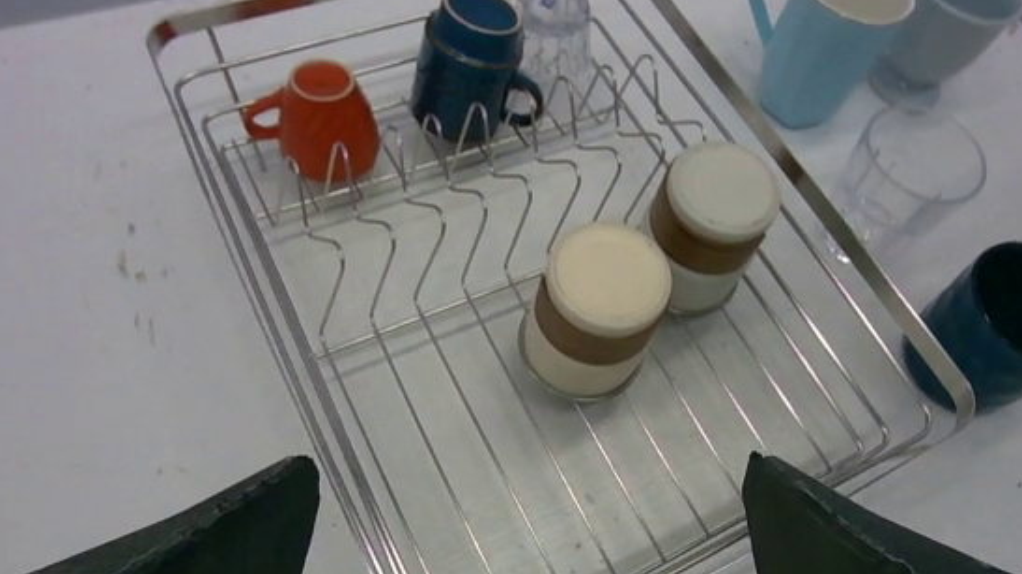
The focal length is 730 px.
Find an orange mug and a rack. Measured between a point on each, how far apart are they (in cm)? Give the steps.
Orange mug: pixel (322, 103), depth: about 42.6 cm
Rack: pixel (525, 518), depth: about 42.3 cm
Offset in the image plane: about 27.1 cm
Depth offset = 42.6 - 42.3 = 0.3 cm
Total distance = sqrt(offset in the image plane^2 + depth offset^2) = sqrt(27.1^2 + 0.3^2) = 27.1 cm
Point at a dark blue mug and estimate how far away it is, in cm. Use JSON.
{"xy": [1021, 318], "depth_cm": 49.0}
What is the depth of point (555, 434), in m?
0.449
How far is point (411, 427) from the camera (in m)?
0.438
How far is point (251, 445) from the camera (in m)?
0.421
